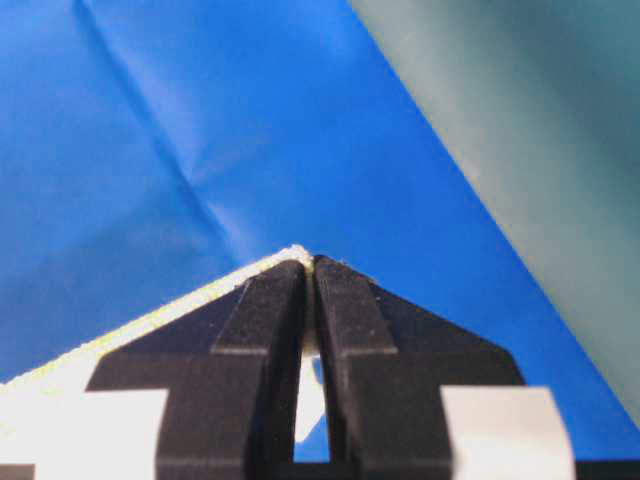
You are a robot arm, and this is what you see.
distance from camera to the surface at column 336, row 93? -> The surface at column 336, row 93 sits about 33.5cm away.
Tell me the distance between the camera and the surface at column 472, row 112. -> I'd estimate 32.6cm.
Estimate the true distance between the surface at column 613, row 169 and the surface at column 336, row 93. -> Somewhere around 14.0cm.
the depth at the surface at column 195, row 23? -> Roughly 34.7cm from the viewpoint.
